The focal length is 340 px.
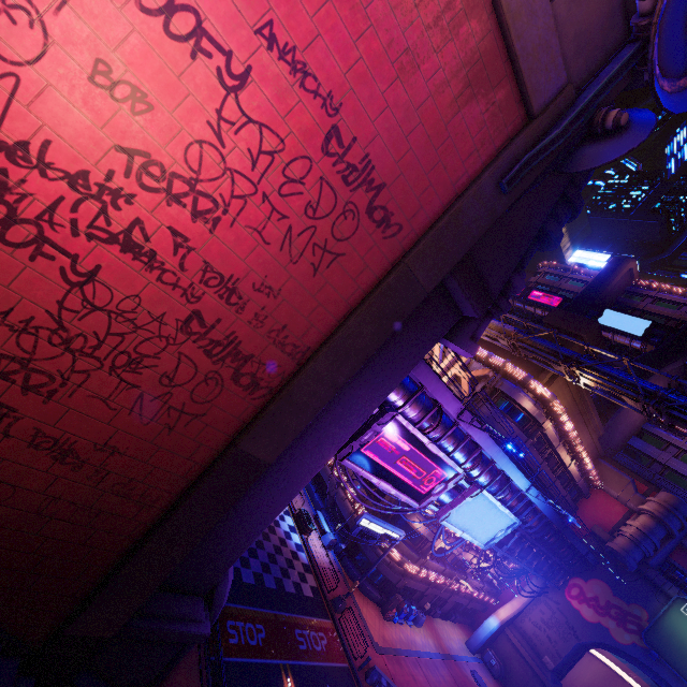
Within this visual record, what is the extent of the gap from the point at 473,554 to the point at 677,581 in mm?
19875

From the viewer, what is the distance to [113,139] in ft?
18.4

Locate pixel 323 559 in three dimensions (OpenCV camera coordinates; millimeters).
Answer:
(-1651, 17985, 28562)

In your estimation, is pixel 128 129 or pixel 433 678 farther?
pixel 433 678

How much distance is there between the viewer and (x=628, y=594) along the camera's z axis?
1321 inches

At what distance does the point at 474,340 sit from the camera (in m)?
13.9

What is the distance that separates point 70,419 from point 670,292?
77.4 meters

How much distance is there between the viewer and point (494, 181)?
28.9 ft

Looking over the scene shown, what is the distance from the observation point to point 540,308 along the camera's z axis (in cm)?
6338

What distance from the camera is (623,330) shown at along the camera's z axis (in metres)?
51.7

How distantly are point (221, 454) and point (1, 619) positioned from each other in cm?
608

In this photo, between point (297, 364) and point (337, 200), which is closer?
point (337, 200)

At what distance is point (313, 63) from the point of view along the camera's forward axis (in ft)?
21.0

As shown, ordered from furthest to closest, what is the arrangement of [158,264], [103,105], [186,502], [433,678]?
[433,678]
[186,502]
[158,264]
[103,105]

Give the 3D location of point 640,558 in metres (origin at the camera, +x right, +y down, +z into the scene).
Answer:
(27.92, 20.25, 32.31)

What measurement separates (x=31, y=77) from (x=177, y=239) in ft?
9.19

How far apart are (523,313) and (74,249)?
252 feet

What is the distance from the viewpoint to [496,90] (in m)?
8.21

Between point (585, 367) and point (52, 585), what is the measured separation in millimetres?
28055

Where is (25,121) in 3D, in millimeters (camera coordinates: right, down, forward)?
(-4745, -3305, 5121)

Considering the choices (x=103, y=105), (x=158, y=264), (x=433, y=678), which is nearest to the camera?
(x=103, y=105)

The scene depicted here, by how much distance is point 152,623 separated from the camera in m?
10.4
